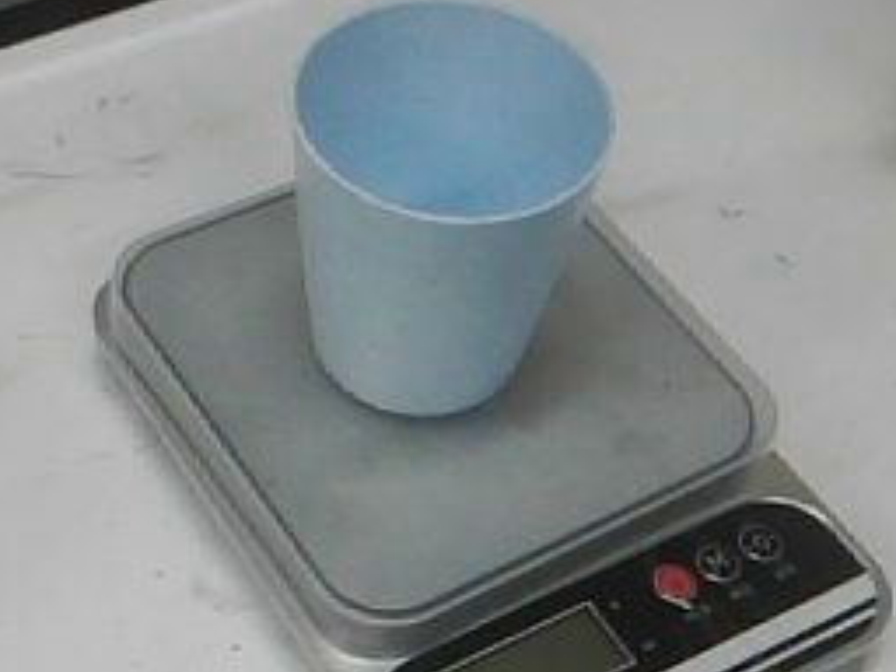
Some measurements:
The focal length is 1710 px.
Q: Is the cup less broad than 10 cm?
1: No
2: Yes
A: 2: Yes
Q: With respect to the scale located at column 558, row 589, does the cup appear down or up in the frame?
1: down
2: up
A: 2: up
